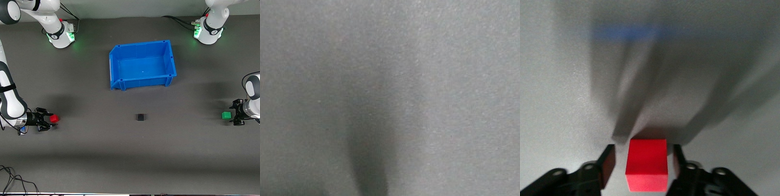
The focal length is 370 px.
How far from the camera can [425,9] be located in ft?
0.50

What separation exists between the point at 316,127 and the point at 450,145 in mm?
57

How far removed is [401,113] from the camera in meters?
0.16

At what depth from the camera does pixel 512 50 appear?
6.26 inches

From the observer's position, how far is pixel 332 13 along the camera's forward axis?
0.15 meters

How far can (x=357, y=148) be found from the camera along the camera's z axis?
0.16 m

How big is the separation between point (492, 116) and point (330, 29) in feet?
0.25

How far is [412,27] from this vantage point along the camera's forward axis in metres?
0.15

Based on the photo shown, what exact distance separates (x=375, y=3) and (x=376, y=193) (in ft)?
0.26

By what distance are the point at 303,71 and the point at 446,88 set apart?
0.192ft

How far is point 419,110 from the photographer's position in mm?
158

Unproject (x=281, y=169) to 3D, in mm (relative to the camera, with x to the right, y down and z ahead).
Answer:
(-47, 31, 154)

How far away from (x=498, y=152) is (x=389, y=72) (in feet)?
0.19

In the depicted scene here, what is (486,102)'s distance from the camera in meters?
0.16

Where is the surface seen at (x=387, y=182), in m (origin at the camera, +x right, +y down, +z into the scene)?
(-0.001, 0.036, 0.160)

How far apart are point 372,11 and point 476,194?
0.09 m

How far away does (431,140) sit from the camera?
0.16m

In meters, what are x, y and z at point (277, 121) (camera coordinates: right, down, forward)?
(-0.047, 0.010, 0.152)
